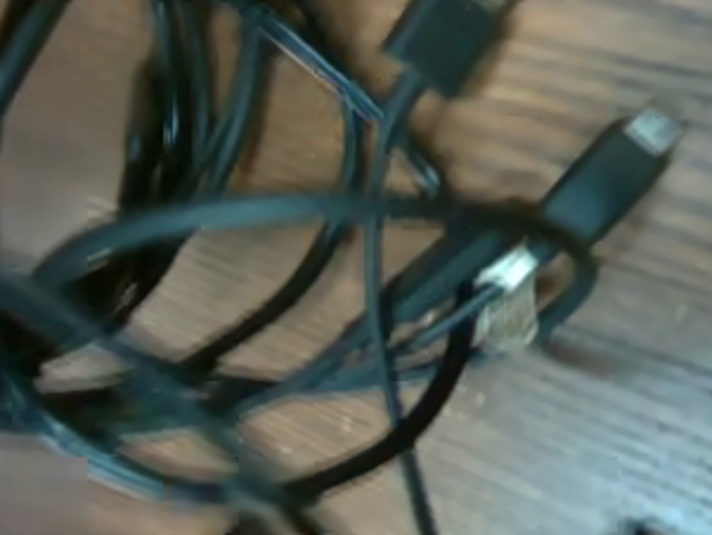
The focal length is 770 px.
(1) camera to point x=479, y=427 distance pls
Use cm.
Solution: Depth: 16.5 cm.
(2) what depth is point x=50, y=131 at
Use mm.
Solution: Somewhere near 225 mm.
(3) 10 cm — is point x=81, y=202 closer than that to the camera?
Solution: Nope.
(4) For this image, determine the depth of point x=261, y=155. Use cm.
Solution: 18.3 cm or so.
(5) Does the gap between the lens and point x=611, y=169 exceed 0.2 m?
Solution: Nope.
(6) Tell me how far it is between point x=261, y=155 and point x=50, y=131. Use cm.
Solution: They're about 7.6 cm apart.
